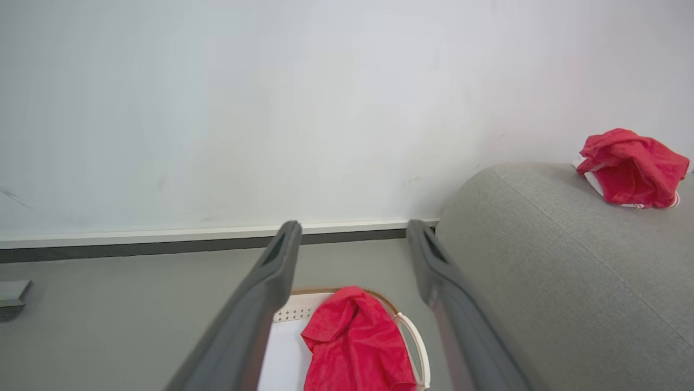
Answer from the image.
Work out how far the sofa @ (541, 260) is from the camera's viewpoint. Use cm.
42.5 centimeters

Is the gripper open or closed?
The gripper is open.

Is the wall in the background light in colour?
Yes, it is.

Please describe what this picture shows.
A two-fingered gripper is positioned in front of a white container holding red fabric, with a grey upholstered piece of furniture bearing another red cloth item to the right and a pale wall behind.

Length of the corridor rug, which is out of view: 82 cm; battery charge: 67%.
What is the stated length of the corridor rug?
82 cm

